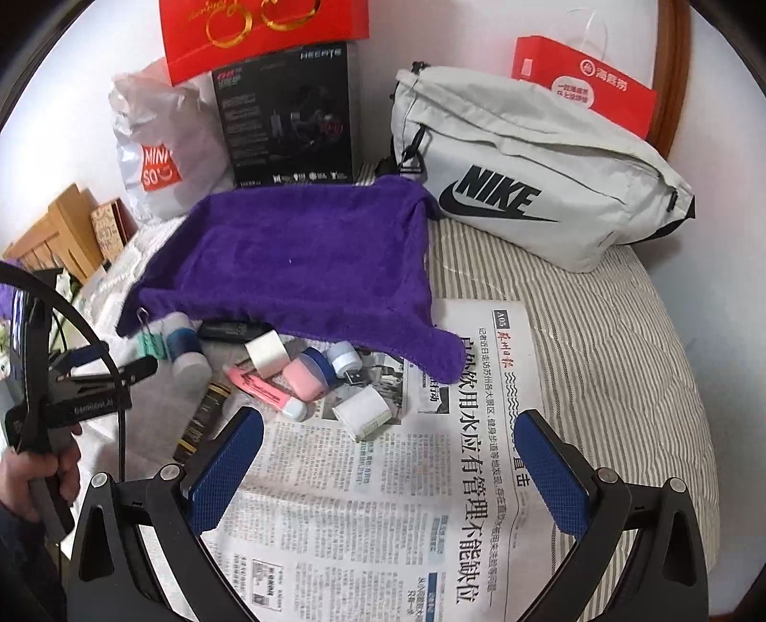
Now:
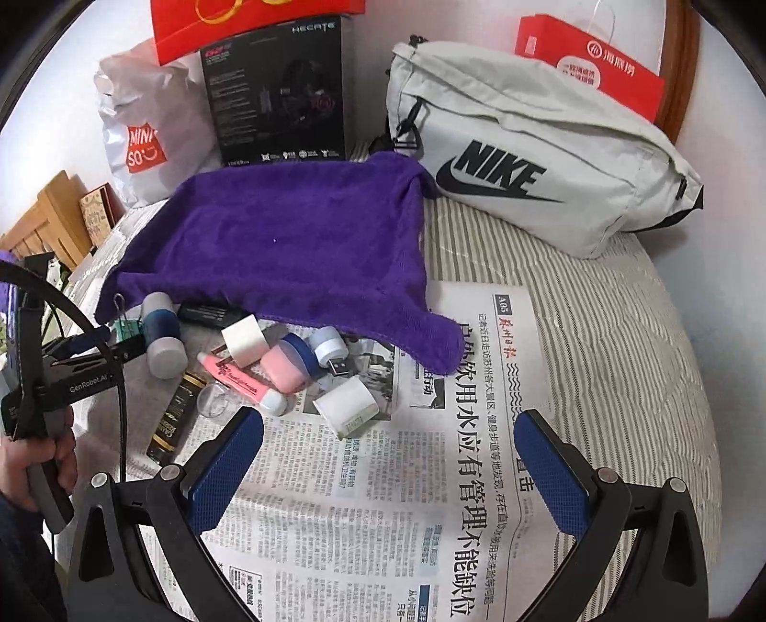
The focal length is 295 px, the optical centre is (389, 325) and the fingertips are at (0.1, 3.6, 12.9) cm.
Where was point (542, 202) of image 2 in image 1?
[538, 221]
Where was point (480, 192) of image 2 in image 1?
[481, 213]
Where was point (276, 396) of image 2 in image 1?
[297, 404]
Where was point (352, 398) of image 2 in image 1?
[367, 405]
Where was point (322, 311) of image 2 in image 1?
[337, 327]
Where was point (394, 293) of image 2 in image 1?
[402, 312]
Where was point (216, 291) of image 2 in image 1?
[237, 307]
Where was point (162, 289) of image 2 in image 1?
[181, 308]
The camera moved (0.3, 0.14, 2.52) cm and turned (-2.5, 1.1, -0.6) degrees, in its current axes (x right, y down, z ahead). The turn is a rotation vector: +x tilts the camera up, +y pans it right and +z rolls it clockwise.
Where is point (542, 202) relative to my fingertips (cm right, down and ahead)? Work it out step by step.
Same point in image 1: (538, 221)
Lens distortion: too large to triangulate
Depth ≈ 25.5 cm
Right of the camera ≈ 15.8 cm
Down from the camera ≈ -12.7 cm
From the fingertips = (right, down, depth) − fingertips = (15.8, -12.7, 25.5) − (0.1, 3.6, 12.9) = (15.7, -16.3, 12.6) cm
If I closed now, would that point be between the fingertips? no
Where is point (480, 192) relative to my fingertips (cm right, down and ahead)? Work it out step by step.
Same point in image 1: (481, 213)
Lens distortion: too large to triangulate
Depth ≈ 28.8 cm
Right of the camera ≈ 10.0 cm
Down from the camera ≈ -14.6 cm
From the fingertips = (right, down, depth) − fingertips = (10.0, -14.6, 28.8) − (0.1, 3.6, 12.9) = (9.9, -18.2, 15.9) cm
If I closed now, would that point be between the fingertips? no
